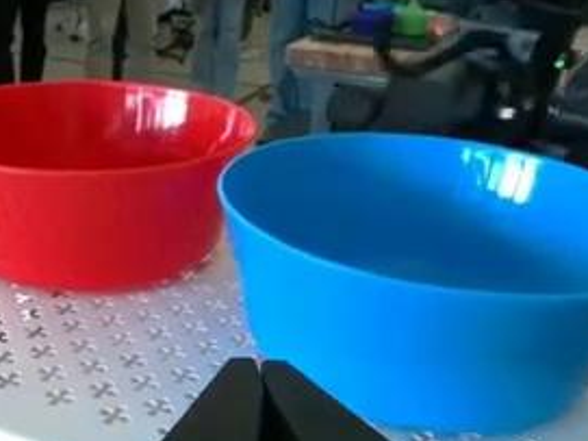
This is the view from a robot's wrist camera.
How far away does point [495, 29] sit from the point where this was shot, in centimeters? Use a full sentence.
From the viewpoint of this photo, point [495, 29] is 38.2 centimeters away.
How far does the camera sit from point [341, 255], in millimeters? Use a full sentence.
From the lens, point [341, 255] is about 259 millimeters away.
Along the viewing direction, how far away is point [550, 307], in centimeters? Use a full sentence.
The range from the camera to point [550, 307] is 15.4 centimeters.
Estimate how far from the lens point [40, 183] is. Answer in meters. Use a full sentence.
Relative to the camera, point [40, 183] sits at a depth of 0.205 meters.
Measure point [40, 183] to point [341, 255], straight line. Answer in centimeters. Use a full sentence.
As the crow flies, point [40, 183] to point [341, 255] is 11.0 centimeters.
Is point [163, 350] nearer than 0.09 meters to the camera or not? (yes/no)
no
